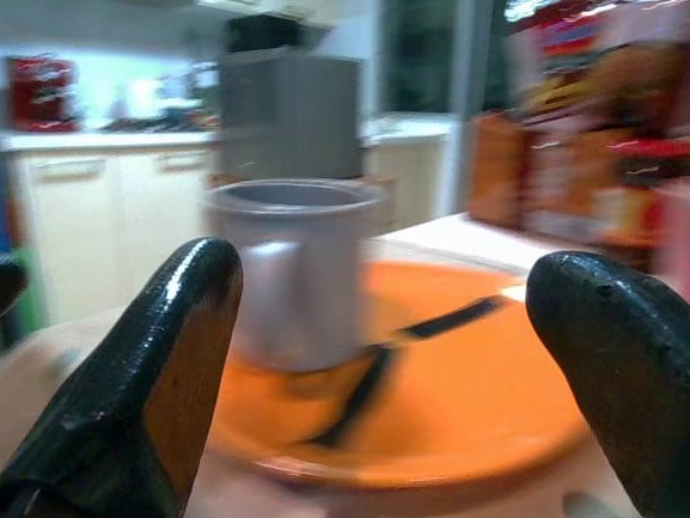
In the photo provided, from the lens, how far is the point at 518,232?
53.1cm

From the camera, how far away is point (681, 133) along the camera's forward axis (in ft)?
1.355

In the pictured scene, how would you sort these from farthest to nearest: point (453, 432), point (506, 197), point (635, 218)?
point (506, 197)
point (635, 218)
point (453, 432)

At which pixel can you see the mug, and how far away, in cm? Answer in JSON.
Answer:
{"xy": [293, 269], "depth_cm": 19.9}

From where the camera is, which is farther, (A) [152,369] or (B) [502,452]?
(B) [502,452]

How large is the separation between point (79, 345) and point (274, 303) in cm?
14.8

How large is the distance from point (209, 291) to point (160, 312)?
0.043 feet

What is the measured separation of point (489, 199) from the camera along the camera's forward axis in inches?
21.68

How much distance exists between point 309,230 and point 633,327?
149mm

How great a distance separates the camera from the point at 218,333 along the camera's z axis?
0.088 m

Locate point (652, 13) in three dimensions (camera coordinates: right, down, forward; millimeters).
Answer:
(260, -207, 397)

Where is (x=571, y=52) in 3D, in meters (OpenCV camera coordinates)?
(0.219, -0.200, 0.457)

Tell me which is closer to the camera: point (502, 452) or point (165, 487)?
point (165, 487)

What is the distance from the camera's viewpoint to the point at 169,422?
6.6 centimetres

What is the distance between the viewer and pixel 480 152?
1.804 ft

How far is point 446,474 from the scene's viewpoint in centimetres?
15.8

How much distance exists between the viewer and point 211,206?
0.225 meters

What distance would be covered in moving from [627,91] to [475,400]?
0.366 meters
